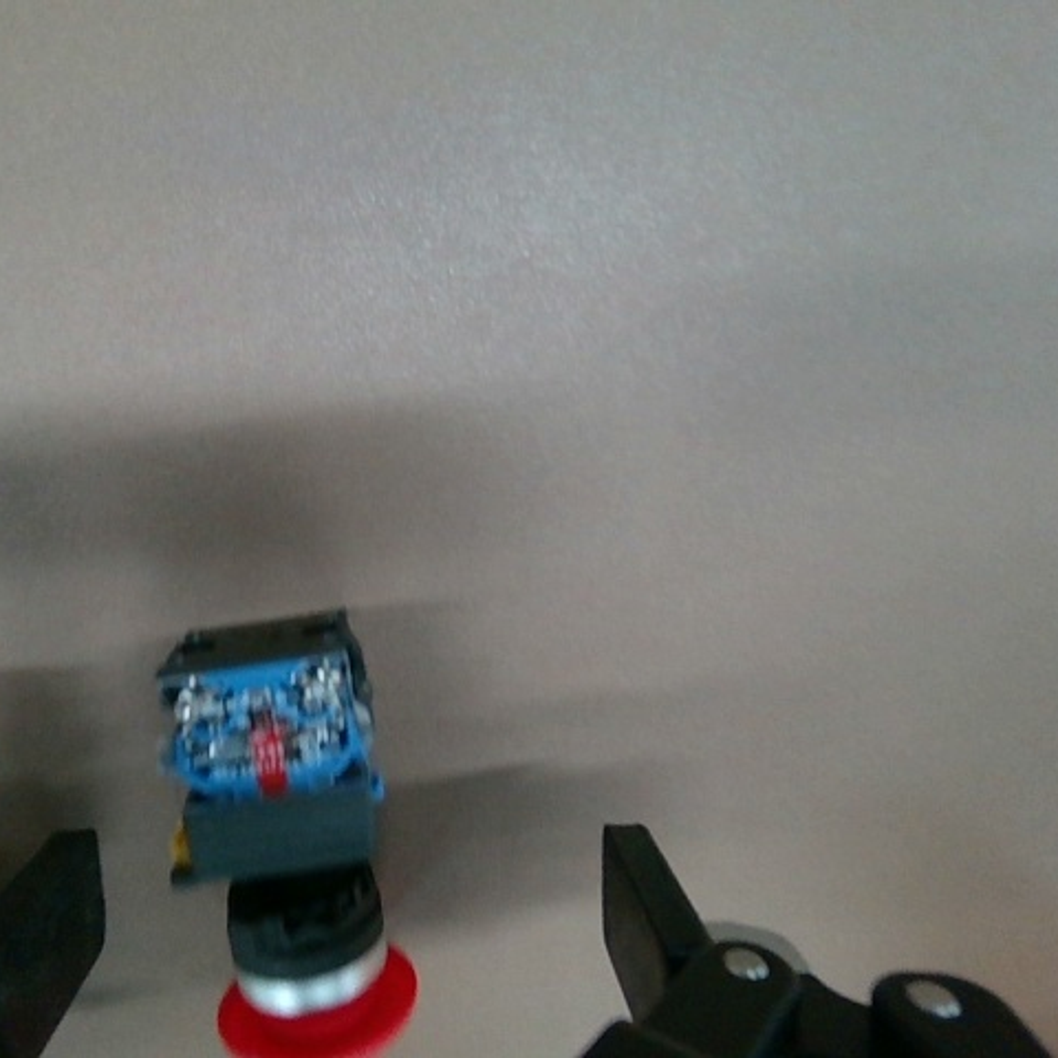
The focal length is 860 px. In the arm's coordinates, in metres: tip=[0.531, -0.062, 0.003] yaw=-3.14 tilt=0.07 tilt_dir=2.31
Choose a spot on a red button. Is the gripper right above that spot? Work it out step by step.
Red button: at (294, 904)
Spot straight below the gripper: (352, 842)
Error right in the picture ≈ -0.011 m
Error up in the picture ≈ -0.007 m
Picture right, in the arm's axes = (cos(yaw), sin(yaw)) = (cos(-3.14), sin(-3.14)) = (-1.000, -0.002)
Picture up, in the arm's axes = (-sin(yaw), cos(yaw)) = (0.002, -1.000)
Move = error right × picture right + error up × picture up = -0.011 × (-1.000, -0.002) + (-0.007) × (0.002, -1.000) = (0.011, 0.007) m
Goal = tip + move = (0.531, -0.062) + (0.011, 0.007) = (0.542, -0.055) m
Distance to move = √(0.011² + 0.007²) = 0.013 m
Lined up (within 0.02 m)? 0.013 < 0.02, so yes
